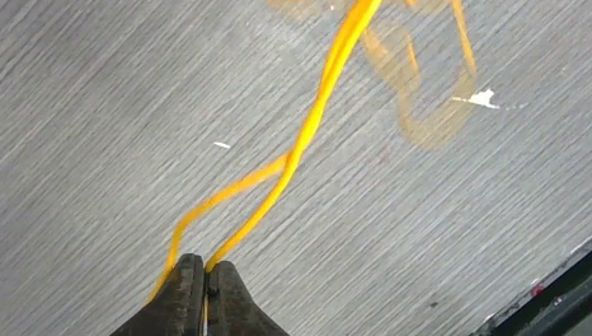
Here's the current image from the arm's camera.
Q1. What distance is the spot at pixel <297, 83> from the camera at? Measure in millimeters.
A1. 250 millimeters

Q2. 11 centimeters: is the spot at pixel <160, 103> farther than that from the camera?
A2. yes

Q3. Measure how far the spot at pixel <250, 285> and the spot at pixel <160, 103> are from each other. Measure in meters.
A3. 0.10 meters

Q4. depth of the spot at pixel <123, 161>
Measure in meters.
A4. 0.24 meters

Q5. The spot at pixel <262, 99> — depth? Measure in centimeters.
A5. 25 centimeters

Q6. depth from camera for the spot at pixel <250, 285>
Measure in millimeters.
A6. 272 millimeters

